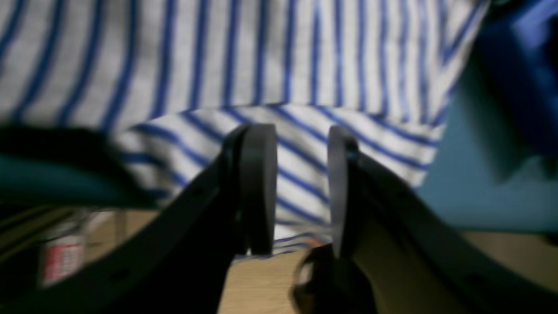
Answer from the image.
**How far is the point at <78, 115> from me, looking through this camera?
a: 58.6 centimetres
b: 30.4 centimetres
c: 15.8 centimetres**
c

**How far is the point at <518, 87> from me, looking through this camera?
a: 23.1 centimetres
b: 50.1 centimetres**
a

**How far is the point at <391, 15> from me, looking through this camera?
a: 42.2 centimetres
b: 21.7 centimetres**
b

**How far is the point at <468, 88> from me, looking through this camera?
a: 16.9 centimetres
b: 24.7 centimetres**
b

